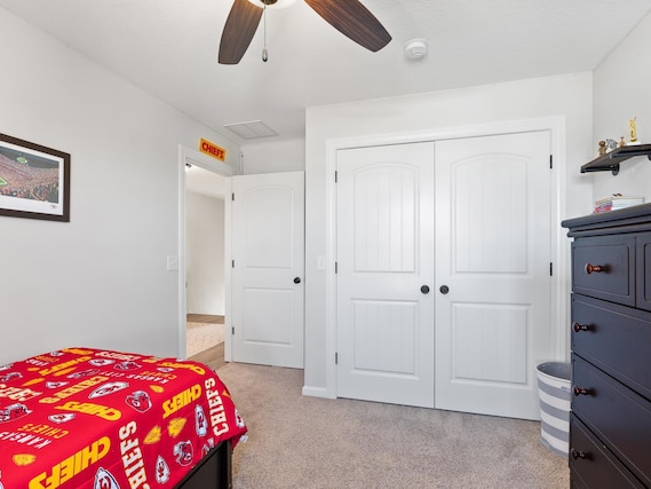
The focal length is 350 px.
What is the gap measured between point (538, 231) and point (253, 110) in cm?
241

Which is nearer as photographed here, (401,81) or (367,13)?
(367,13)

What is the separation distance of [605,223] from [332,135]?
214cm

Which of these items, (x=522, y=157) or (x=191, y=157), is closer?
(x=522, y=157)

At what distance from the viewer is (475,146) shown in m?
2.62

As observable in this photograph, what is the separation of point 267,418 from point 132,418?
4.93 feet

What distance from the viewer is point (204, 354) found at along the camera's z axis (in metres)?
4.05

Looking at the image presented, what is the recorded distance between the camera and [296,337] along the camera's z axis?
3658mm

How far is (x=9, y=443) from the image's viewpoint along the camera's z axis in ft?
3.08

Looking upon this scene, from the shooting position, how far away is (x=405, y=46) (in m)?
2.06

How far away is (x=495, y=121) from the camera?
258 cm

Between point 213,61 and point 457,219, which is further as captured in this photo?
point 457,219

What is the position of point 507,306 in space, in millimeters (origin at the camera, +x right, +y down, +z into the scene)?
(1303, 444, 2569)

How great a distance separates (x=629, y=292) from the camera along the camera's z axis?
98cm

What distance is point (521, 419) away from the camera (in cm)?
253

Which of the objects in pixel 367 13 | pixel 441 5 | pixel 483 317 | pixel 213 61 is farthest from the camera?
pixel 483 317

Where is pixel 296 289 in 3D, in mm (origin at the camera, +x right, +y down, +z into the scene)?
(-305, 464, 3640)

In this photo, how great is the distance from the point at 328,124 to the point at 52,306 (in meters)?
2.28

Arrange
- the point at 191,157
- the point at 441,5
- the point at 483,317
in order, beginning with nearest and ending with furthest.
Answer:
the point at 441,5 < the point at 483,317 < the point at 191,157

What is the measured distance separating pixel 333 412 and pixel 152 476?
1632 millimetres

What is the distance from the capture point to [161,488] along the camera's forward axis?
119cm

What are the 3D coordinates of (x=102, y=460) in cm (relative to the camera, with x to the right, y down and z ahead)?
(-67, 65, 102)

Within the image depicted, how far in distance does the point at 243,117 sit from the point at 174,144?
66cm
